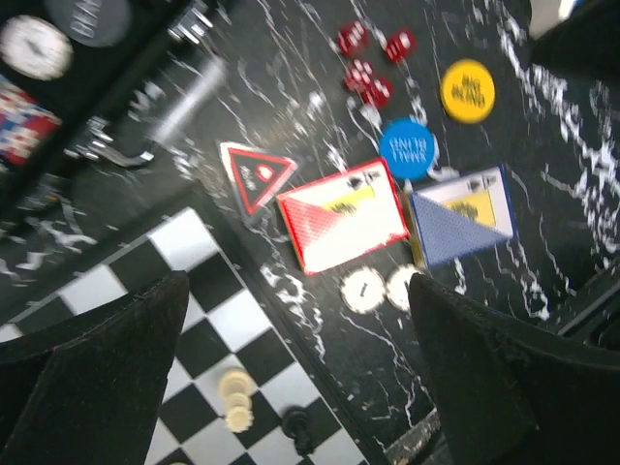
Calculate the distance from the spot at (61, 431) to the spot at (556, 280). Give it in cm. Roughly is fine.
That's roughly 41 cm.
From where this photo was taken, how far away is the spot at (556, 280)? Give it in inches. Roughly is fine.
Somewhere near 14 in.
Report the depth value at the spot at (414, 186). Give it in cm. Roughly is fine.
Looks like 33 cm.
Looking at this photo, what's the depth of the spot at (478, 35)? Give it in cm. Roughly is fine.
It's about 33 cm away.
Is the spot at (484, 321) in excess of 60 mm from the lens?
yep
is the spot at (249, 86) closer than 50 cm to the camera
yep
